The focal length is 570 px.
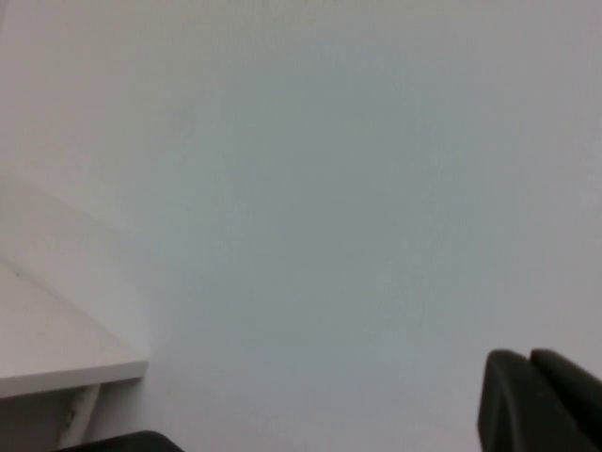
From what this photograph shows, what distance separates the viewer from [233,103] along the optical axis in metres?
0.728

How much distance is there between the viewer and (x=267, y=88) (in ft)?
2.279

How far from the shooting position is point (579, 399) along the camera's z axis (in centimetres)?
9.2

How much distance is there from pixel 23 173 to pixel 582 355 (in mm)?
930

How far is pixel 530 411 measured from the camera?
0.088 metres

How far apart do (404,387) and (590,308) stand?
0.196m

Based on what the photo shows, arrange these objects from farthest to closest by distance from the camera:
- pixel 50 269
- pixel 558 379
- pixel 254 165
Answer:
1. pixel 50 269
2. pixel 254 165
3. pixel 558 379

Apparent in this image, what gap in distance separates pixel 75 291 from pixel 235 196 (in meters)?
0.377

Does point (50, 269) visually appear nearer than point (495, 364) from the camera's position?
No

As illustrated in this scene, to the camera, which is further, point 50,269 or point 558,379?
point 50,269

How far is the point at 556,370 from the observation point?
10.2 centimetres

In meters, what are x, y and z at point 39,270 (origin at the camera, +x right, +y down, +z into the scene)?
(-0.441, 0.066, 0.997)

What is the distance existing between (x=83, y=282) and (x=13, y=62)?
1.448 ft

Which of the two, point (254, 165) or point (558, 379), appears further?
point (254, 165)

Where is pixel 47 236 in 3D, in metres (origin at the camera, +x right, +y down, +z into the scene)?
(-0.422, 0.007, 0.983)

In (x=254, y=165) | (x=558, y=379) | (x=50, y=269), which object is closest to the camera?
(x=558, y=379)

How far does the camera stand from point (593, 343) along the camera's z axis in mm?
477

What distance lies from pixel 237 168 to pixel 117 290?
0.982 ft

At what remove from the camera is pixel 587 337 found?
1.574 feet

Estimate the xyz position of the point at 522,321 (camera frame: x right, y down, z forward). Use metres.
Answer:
(0.205, 0.080, 0.513)

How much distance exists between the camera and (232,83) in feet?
2.392

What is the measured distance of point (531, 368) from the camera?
0.335 ft
